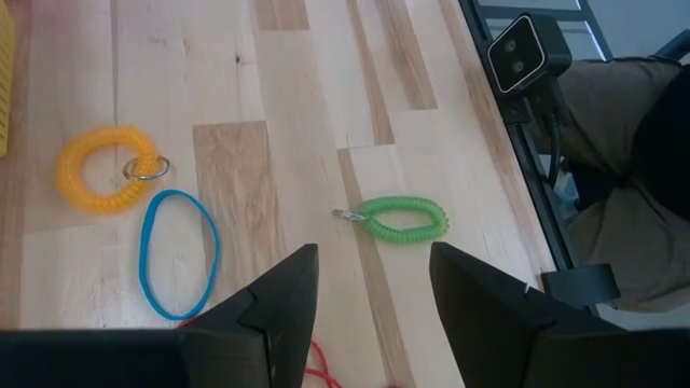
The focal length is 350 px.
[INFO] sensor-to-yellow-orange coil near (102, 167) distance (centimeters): 20
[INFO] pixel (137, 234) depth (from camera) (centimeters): 19
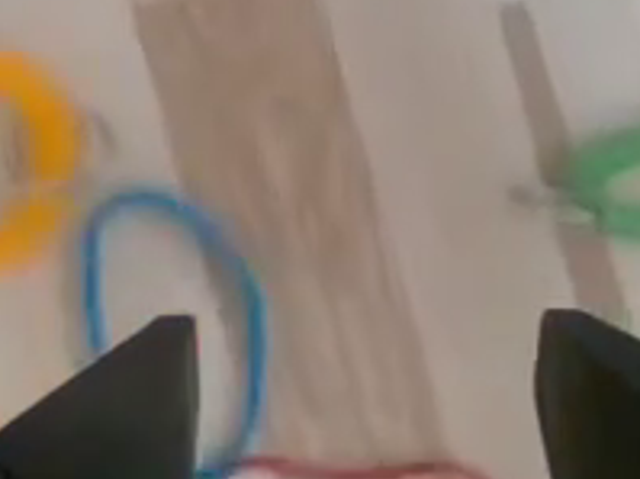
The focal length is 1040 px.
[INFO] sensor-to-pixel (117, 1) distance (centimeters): 24
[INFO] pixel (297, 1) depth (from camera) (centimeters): 25
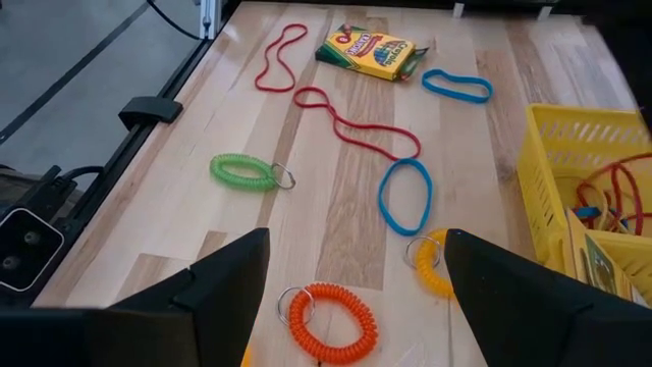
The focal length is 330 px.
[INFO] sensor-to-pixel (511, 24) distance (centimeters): 42
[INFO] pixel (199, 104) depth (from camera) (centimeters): 34
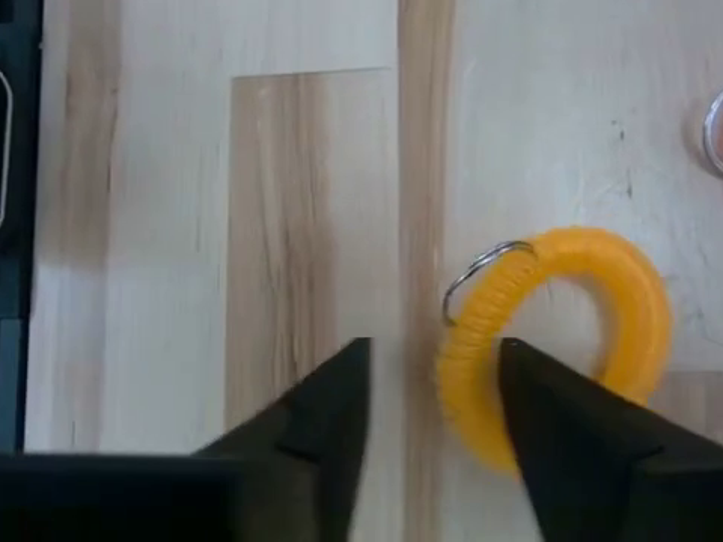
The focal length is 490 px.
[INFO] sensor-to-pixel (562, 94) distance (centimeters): 11
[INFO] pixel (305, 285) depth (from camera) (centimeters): 12
